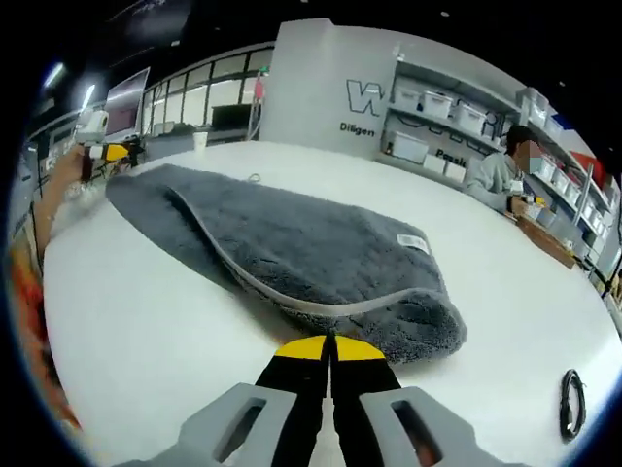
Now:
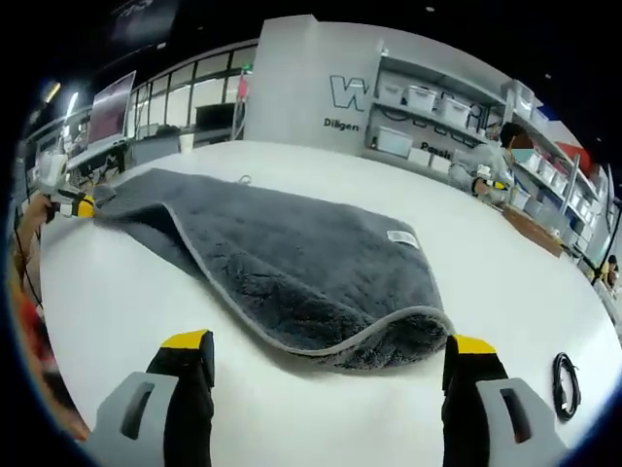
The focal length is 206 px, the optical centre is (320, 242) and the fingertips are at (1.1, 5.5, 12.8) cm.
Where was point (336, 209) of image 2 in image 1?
[346, 211]
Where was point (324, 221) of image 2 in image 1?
[332, 222]
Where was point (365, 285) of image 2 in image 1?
[369, 290]
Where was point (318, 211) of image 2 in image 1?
[327, 212]
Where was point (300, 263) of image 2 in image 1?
[303, 263]
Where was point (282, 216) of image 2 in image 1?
[290, 215]
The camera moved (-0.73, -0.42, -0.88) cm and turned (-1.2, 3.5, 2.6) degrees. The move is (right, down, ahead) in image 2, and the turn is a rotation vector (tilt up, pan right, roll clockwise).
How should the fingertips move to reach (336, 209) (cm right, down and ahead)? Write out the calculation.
Match in image 1: (346, 211)
Lens distortion: small
Corrected for the turn = (346, 211) rotated by (1.2, -3.5, -2.6) degrees = (332, 206)
Disparity in x = 332 - 336 = -4 px, too small to triangulate
Estimated depth ~ 34.3 cm
Right of the camera = (x - centre x) * depth / focal length = (336 - 320) * 34.3 / 206 = 2.7 cm
Down from the camera = (y - centre y) * depth / focal length = (209 - 242) * 34.3 / 206 = -5.5 cm
From the fingertips = (right, down, depth) - fingertips = (2.7, -5.5, 34.3) - (1.1, 5.5, 12.8) = (1.6, -11.0, 21.5) cm
Would closing now pinch that exact spot? no
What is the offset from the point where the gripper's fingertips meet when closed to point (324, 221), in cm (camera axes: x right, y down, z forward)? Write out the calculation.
Match in image 1: (332, 222)
Lens distortion: small
Corrected for the turn = (332, 222) rotated by (1.2, -3.5, -2.6) degrees = (318, 217)
Disparity in x = 318 - 324 = -6 px, too small to triangulate
Estimated depth ~ 30.2 cm
Right of the camera = (x - centre x) * depth / focal length = (324 - 320) * 30.2 / 206 = 0.6 cm
Down from the camera = (y - centre y) * depth / focal length = (221 - 242) * 30.2 / 206 = -3.1 cm
From the fingertips = (right, down, depth) - fingertips = (0.6, -3.1, 30.2) - (1.1, 5.5, 12.8) = (-0.5, -8.6, 17.4) cm
Would closing now pinch that exact spot? no
